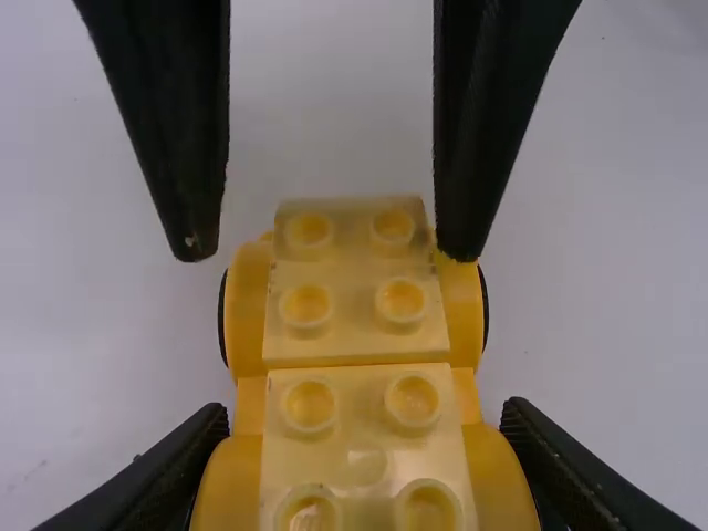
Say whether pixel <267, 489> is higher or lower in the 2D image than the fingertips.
lower
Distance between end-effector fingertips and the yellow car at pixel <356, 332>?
2.9 centimeters
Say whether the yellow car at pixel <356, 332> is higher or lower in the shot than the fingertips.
higher
